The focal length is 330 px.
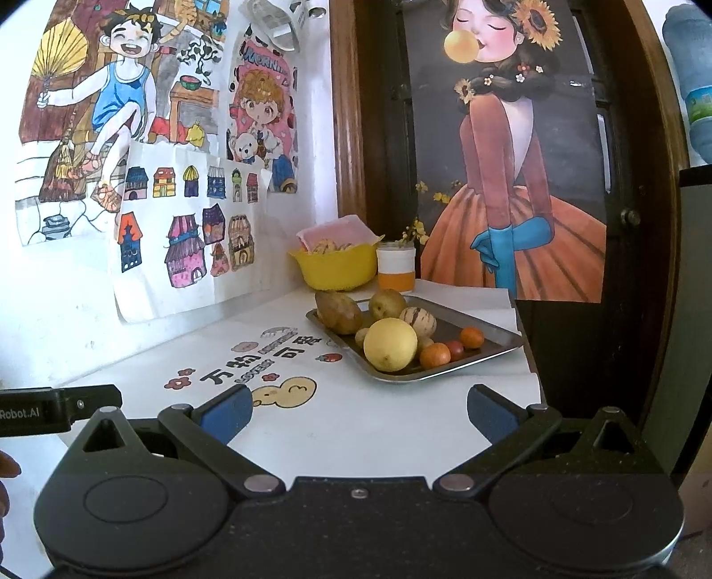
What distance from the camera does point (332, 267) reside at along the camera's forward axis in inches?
26.82

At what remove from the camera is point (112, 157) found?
1.048 feet

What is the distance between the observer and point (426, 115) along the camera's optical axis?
88.9 centimetres

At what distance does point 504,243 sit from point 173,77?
3.020 feet

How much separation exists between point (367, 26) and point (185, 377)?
3.545ft

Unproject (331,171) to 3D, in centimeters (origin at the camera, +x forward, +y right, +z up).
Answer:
(82.4, -7.3, 35.6)

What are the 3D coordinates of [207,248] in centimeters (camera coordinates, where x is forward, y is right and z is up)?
(50.1, -24.9, 9.6)

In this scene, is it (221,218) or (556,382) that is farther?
(556,382)

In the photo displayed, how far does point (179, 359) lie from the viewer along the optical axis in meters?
0.384

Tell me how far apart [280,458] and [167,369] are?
227 millimetres

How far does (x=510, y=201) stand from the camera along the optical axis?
0.871 meters

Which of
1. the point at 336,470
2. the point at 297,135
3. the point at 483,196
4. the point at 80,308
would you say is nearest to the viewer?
the point at 336,470

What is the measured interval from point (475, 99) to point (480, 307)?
0.689 metres

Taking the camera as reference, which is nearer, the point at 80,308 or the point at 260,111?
the point at 80,308

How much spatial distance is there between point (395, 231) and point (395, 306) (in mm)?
595

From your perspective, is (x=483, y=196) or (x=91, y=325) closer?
(x=91, y=325)

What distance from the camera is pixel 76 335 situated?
30.1 cm

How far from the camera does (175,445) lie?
6.8 centimetres

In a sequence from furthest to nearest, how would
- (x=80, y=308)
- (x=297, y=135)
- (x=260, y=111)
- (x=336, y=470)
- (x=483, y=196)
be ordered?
(x=483, y=196), (x=297, y=135), (x=260, y=111), (x=80, y=308), (x=336, y=470)

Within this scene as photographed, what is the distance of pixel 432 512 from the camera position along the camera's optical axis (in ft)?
0.157

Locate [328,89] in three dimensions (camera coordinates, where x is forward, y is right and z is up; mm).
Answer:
(764, -83, 591)

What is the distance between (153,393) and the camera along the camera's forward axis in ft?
0.962

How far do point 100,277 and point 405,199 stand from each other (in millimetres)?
860
